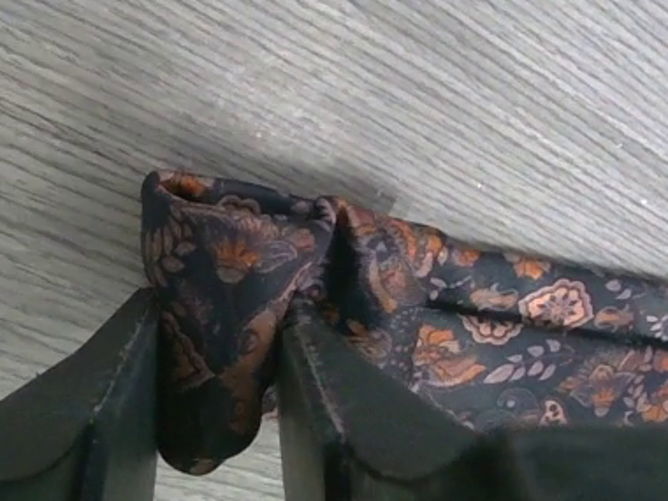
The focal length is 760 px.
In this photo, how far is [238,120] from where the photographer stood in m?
0.14

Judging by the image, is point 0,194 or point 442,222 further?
point 442,222

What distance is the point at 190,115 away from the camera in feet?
0.45

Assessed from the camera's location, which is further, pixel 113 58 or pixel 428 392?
pixel 428 392

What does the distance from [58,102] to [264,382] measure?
6.0cm

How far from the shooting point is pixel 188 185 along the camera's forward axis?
13.0 cm

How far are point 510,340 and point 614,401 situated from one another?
0.125 feet

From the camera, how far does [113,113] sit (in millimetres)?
131

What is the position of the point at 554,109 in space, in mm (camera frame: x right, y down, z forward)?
(46, -30, 169)

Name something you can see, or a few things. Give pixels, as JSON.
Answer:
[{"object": "dark tie", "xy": [621, 331]}]

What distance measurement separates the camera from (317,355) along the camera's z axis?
107 millimetres

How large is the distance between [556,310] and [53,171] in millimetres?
116

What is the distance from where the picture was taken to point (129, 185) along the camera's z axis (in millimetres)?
137

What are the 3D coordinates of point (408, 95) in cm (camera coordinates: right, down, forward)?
(1.4, -3.1, 15.3)

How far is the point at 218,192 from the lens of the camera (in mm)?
133

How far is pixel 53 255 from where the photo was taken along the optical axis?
13.7cm

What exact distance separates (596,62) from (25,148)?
0.12 meters

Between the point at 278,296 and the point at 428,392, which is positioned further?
the point at 428,392
